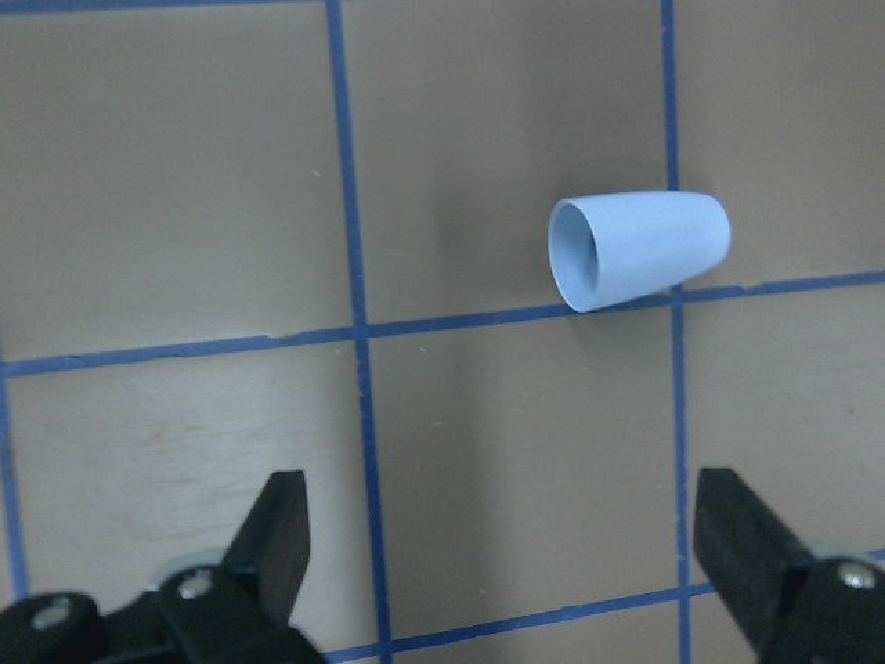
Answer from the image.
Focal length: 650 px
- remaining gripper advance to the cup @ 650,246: 27.0cm
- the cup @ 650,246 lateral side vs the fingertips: Right
